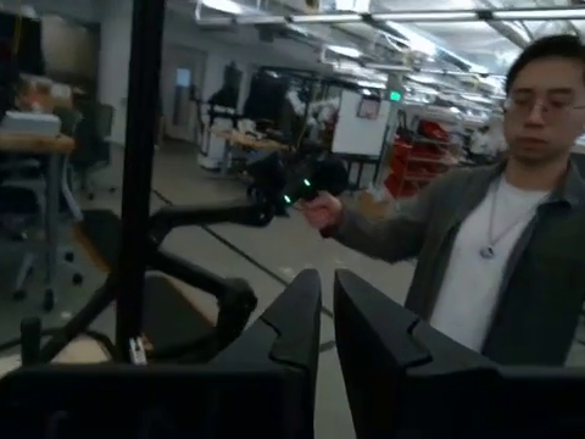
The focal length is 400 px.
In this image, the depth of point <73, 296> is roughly 2.39 meters.
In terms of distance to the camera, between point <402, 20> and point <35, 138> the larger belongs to point <402, 20>.
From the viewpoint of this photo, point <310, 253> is 4.10 meters away.
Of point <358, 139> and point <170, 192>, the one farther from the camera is point <358, 139>.
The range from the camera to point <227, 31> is 5.62 meters.
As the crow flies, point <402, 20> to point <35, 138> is 4.62 meters.
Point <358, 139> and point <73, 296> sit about 4.22 meters from each other.
